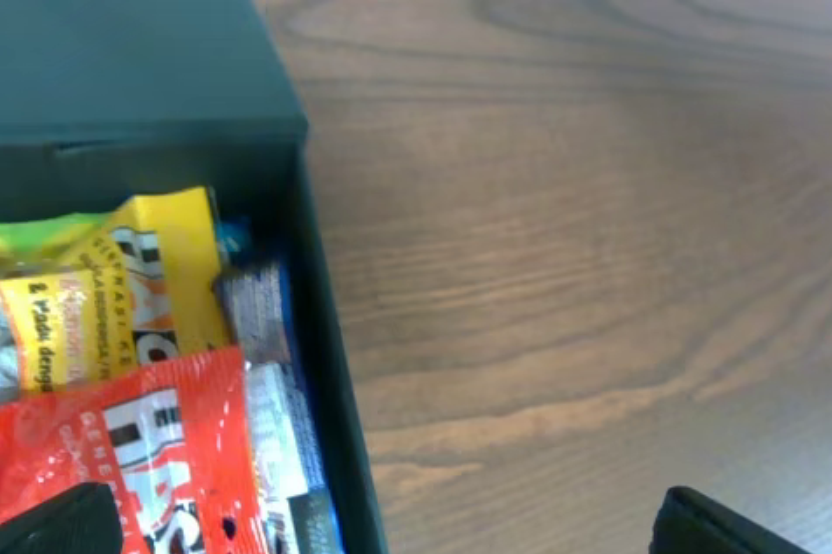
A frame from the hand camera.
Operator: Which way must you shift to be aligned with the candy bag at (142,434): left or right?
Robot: left
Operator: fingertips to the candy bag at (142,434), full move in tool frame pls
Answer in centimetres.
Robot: left 6.5 centimetres, down 2.6 centimetres and forward 5.4 centimetres
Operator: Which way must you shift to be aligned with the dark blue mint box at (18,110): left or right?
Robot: left
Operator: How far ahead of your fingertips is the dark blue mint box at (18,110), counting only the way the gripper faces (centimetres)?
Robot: approx. 11.1 centimetres
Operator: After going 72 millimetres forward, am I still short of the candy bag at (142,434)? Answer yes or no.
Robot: no
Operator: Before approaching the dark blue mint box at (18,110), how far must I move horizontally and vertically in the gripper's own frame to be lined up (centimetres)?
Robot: left 11.1 centimetres and up 5.3 centimetres
